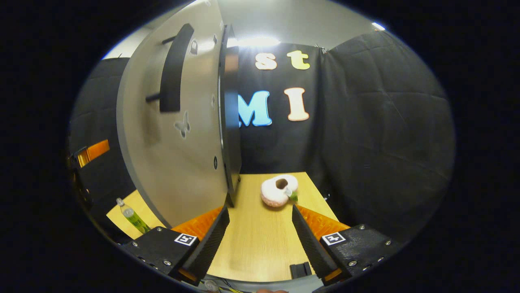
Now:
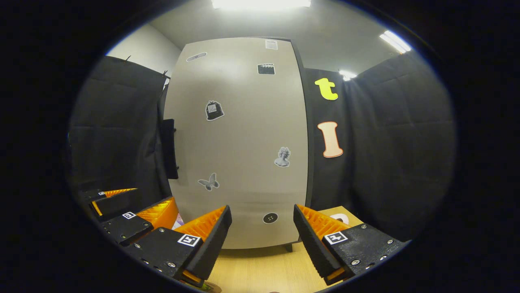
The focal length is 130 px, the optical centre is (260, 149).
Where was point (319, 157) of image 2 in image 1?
[283, 119]
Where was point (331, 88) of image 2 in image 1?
[304, 59]
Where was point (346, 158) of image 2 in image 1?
[312, 122]
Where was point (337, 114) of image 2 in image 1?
[307, 82]
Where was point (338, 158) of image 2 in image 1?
[303, 122]
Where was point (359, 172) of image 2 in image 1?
[327, 138]
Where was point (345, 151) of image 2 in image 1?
[312, 116]
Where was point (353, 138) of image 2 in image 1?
[323, 104]
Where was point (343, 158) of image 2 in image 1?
[310, 122]
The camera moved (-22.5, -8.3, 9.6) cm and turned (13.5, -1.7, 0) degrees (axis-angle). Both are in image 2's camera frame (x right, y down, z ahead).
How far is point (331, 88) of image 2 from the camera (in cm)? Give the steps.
Same point in image 1: (304, 59)
Lens distortion: too large to triangulate
Depth ≈ 94.7 cm
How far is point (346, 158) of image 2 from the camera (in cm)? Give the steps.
Same point in image 1: (312, 122)
Lens distortion: too large to triangulate
Depth ≈ 83.5 cm
